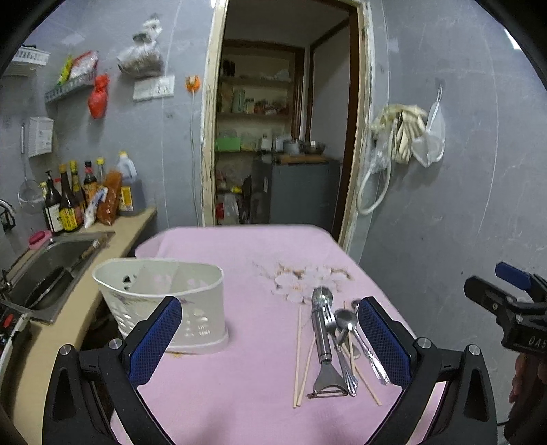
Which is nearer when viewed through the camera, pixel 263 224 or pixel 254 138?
pixel 263 224

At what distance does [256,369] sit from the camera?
0.828 feet

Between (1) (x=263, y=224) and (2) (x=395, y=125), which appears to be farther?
(1) (x=263, y=224)

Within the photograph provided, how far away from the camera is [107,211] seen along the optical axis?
59.9 centimetres

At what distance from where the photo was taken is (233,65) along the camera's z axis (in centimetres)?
150.3

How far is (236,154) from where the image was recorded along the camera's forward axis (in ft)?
6.455

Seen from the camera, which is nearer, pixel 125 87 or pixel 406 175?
pixel 125 87

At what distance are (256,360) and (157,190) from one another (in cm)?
76.1

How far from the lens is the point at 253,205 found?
168.4 cm

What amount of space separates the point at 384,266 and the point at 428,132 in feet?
2.229

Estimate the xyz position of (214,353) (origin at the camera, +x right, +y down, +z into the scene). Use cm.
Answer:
(-8.3, 17.2, 27.3)

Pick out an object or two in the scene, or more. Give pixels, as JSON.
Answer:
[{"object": "white utensil caddy", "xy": [161, 294]}]

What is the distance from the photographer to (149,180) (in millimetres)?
735

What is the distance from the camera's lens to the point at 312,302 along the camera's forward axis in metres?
0.369

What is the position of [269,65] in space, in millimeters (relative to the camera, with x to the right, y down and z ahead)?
(-7, -1785, 1637)

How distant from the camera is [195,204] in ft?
2.744

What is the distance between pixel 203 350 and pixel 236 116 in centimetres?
211.6

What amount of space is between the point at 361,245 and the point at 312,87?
1.538 metres
